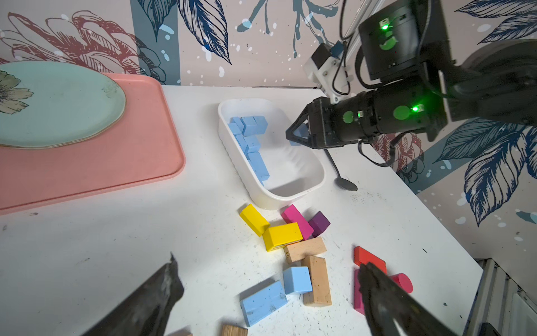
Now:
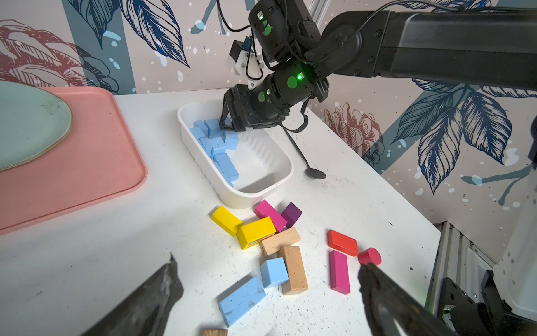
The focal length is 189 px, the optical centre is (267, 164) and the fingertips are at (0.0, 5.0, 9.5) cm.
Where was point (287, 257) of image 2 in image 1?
[312, 267]
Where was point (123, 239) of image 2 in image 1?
[159, 222]
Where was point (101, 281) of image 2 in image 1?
[138, 258]
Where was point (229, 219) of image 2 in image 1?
[256, 218]
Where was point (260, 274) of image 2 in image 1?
[283, 280]
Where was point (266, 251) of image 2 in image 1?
[290, 257]
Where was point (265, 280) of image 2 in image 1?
[287, 286]
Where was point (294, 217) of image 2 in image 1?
[322, 226]
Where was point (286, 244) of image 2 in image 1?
[311, 254]
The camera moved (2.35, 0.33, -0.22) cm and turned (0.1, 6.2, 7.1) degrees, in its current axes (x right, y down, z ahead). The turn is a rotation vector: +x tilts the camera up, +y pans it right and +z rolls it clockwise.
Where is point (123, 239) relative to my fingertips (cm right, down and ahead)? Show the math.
Same point in image 1: (159, 222)
Lens distortion: small
With the camera's turn undone = (159, 222) rotated by (-0.1, -6.2, -7.1) degrees = (139, 242)
Parallax in x = 139 - 123 = 16 px
Pixels from centre = 139 - 267 = -128 px
Depth = (focal length * move right - pixels from centre * move ahead) / parallax = (189 * 2.35 - (-128) * (-0.22)) / 16 = (444.15 - 28.16) / 16 = 415.99 / 16 = 26.0 cm
Right of the camera ≈ -19.9 cm
Down from the camera ≈ 9.8 cm
From the fingertips = (right, down, depth) - fingertips = (-19.9, 9.8, 26.0) - (0.0, 5.0, 9.5) = (-19.9, 4.8, 16.5) cm
Would closing now pinch that exact spot? no
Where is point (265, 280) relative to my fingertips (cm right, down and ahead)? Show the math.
Same point in image 1: (287, 286)
Lens distortion: small
With the camera's turn undone = (287, 286) rotated by (-0.1, -6.2, -7.1) degrees = (281, 283)
Parallax in x = 281 - 265 = 16 px
Pixels from centre = 281 - 267 = 14 px
Depth = (focal length * move right - pixels from centre * move ahead) / parallax = (189 * 2.35 - 14 * (-0.22)) / 16 = (444.15 - (-3.08)) / 16 = 447.23 / 16 = 28.0 cm
Right of the camera ≈ -0.3 cm
Down from the camera ≈ 16.2 cm
From the fingertips = (right, down, depth) - fingertips = (-0.3, 16.2, 28.0) - (0.0, 5.0, 9.5) = (-0.3, 11.2, 18.5) cm
Would closing now pinch that exact spot? no
